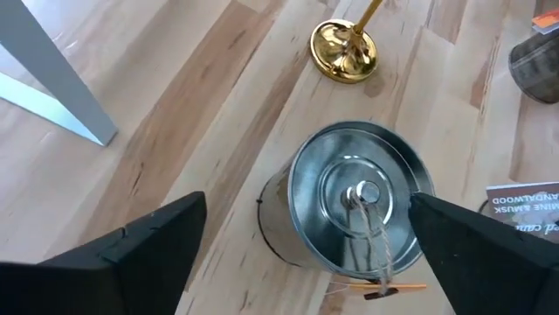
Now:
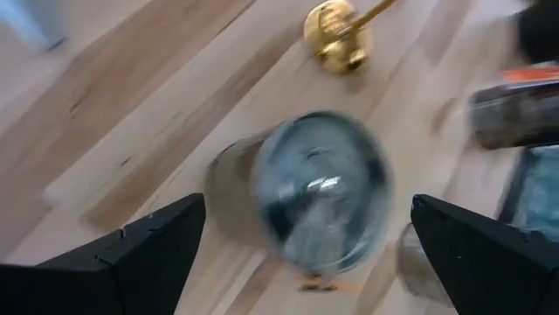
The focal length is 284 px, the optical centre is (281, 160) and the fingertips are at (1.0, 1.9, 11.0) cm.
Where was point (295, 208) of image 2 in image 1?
[335, 220]
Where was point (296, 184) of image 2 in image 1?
[331, 197]
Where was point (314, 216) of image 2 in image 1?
[356, 224]
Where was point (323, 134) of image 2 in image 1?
[347, 142]
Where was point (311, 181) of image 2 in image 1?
[344, 191]
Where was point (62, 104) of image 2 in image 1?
[125, 184]
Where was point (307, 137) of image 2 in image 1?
[331, 150]
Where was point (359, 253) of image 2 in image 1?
[411, 250]
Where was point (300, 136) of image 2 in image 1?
[323, 151]
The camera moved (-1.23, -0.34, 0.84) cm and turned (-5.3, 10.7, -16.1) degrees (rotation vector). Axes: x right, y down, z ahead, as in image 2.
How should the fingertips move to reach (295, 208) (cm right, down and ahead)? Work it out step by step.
Match in image 1: (335, 220)
Lens distortion: small
Corrected for the turn = (335, 220) rotated by (5.3, -10.7, 16.1) degrees = (267, 198)
Parallax in x = 267 − 295 = -28 px
Pixels from centre = 267 − 281 = -14 px
Depth = (focal length × move right − pixels from centre × move ahead) ÷ parallax = (284 × (-1.23) − (-14) × 0.84) ÷ (-28) = (-349.32 − (-11.76)) ÷ (-28) = -337.56 ÷ (-28) = 12.1 cm
Right of the camera = (x − centre x) × depth ÷ focal length = (295 − 281) × 12.1 ÷ 284 = 0.6 cm
Down from the camera = (y − centre y) × depth ÷ focal length = (208 − 160) × 12.1 ÷ 284 = 2.0 cm
Offset = (right, down, depth) − fingertips = (0.6, 2.0, 12.1) − (1.0, 1.9, 11.0) = (-0.4, 0.1, 1.1) cm
Would closing now pinch that exact spot? maybe
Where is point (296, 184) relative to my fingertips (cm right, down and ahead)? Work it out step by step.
Match in image 1: (331, 197)
Lens distortion: small
Corrected for the turn = (331, 197) rotated by (5.3, -10.7, 16.1) degrees = (270, 175)
Parallax in x = 270 − 296 = -26 px
Pixels from centre = 270 − 281 = -11 px
Depth = (focal length × move right − pixels from centre × move ahead) ÷ parallax = (284 × (-1.23) − (-11) × 0.84) ÷ (-26) = (-349.32 − (-9.24)) ÷ (-26) = -340.08 ÷ (-26) = 13.1 cm
Right of the camera = (x − centre x) × depth ÷ focal length = (296 − 281) × 13.1 ÷ 284 = 0.7 cm
Down from the camera = (y − centre y) × depth ÷ focal length = (184 − 160) × 13.1 ÷ 284 = 1.1 cm
Offset = (right, down, depth) − fingertips = (0.7, 1.1, 13.1) − (1.0, 1.9, 11.0) = (-0.3, -0.8, 2.1) cm
Would closing now pinch that exact spot? no
